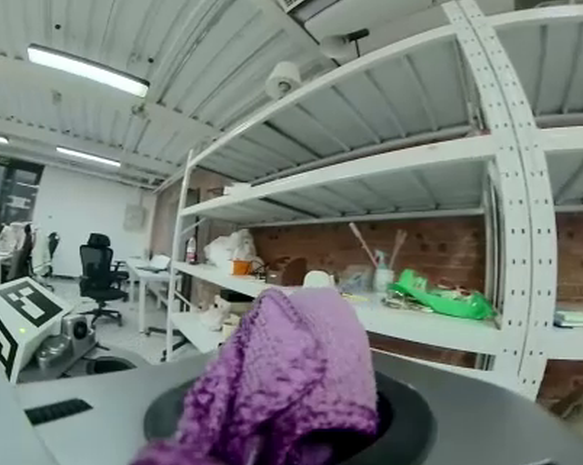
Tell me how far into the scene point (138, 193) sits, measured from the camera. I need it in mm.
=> 5028mm
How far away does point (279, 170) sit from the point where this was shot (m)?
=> 1.784m
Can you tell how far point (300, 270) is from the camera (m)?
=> 0.948m
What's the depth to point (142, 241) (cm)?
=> 495.0cm
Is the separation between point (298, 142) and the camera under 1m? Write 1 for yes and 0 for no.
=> 0
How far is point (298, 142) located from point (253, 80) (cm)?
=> 128.2cm
